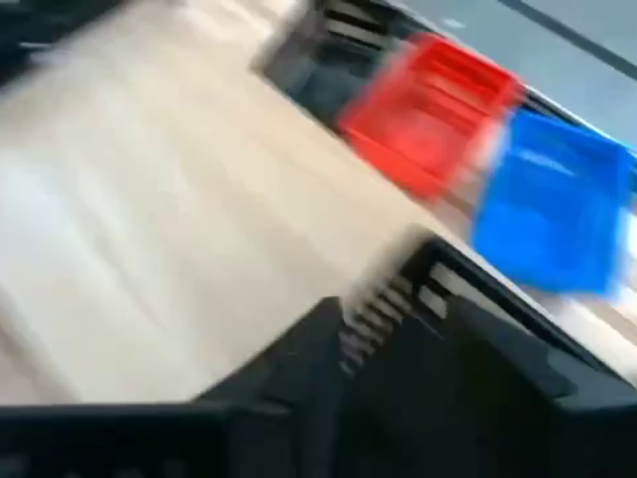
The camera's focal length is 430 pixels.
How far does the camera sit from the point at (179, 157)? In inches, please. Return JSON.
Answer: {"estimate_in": 10.7}
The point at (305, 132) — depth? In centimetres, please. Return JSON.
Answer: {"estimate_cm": 27.5}
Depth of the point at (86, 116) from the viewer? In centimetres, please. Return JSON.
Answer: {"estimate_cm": 29.0}
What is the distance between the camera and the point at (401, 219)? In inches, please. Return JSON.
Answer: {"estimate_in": 9.6}
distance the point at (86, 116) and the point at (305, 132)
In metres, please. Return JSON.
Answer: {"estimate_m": 0.142}
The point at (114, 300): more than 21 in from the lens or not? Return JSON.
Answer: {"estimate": false}
